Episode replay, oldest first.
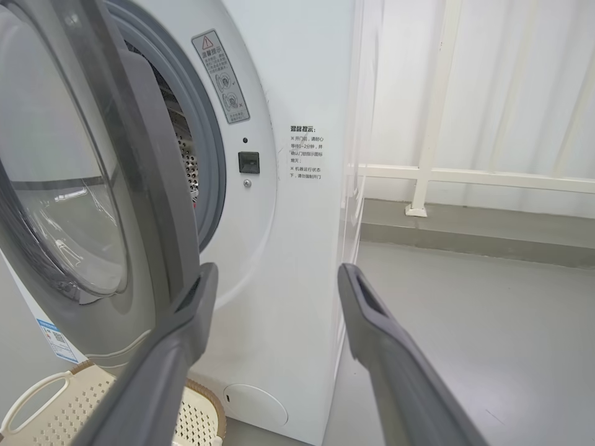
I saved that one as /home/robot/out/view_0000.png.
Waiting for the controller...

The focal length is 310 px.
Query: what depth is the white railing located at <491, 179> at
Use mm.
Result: 1014 millimeters
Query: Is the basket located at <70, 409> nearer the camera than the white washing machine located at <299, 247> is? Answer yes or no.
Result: no
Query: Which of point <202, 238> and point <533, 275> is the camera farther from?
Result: point <533, 275>
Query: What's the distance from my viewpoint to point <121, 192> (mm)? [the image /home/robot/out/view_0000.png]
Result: 159 millimeters
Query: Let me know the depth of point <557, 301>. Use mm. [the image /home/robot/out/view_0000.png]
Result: 810 millimeters
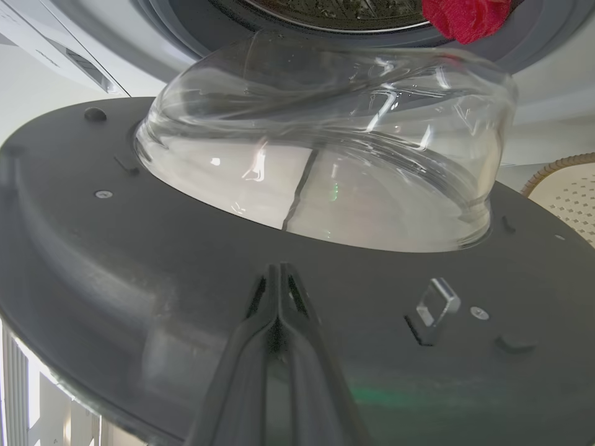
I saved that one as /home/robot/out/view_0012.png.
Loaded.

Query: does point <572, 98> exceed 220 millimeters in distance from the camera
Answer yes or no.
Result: yes
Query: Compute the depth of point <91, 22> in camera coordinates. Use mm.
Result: 251 millimeters
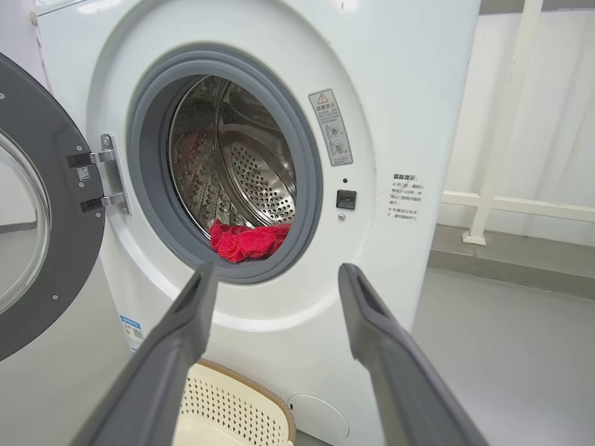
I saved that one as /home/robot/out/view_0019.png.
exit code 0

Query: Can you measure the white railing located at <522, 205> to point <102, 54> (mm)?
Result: 1179 millimeters
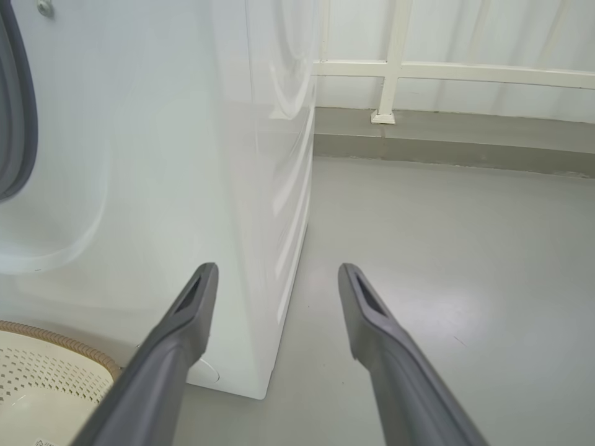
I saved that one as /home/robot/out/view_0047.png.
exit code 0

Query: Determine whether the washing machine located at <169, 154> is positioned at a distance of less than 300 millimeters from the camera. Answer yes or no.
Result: yes
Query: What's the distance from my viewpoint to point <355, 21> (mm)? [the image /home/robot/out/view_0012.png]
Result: 366 millimeters
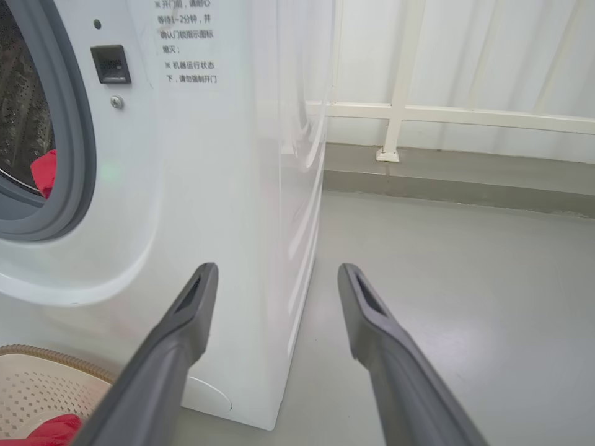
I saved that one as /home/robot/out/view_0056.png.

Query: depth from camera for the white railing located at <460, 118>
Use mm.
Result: 909 millimeters
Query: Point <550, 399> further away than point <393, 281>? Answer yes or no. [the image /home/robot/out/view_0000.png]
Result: no
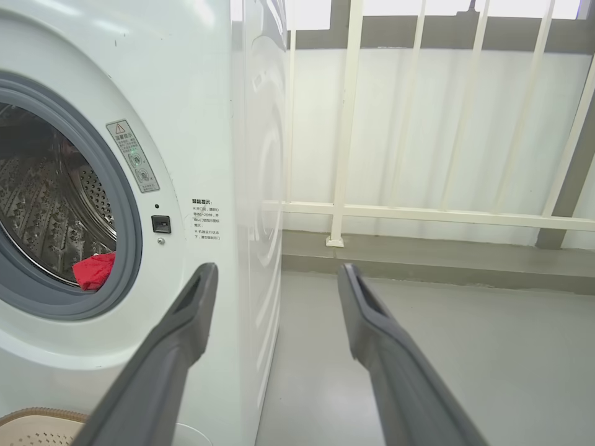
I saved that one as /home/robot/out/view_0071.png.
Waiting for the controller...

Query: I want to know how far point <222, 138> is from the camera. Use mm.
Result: 288 millimeters
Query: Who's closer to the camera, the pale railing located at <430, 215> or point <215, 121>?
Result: point <215, 121>
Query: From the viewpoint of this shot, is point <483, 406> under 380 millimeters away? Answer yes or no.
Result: no
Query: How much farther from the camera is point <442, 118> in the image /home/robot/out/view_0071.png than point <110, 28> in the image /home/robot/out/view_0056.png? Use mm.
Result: 941 millimeters
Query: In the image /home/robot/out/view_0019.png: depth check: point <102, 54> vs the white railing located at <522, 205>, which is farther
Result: the white railing located at <522, 205>
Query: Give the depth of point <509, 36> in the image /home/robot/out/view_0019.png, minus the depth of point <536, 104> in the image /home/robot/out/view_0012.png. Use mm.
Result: 554 millimeters
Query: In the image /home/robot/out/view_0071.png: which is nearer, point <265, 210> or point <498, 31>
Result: point <265, 210>
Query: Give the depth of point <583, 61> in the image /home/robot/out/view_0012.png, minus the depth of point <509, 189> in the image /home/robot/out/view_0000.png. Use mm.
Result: -857 millimeters
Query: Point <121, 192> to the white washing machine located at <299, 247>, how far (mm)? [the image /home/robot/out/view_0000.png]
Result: 185 millimeters
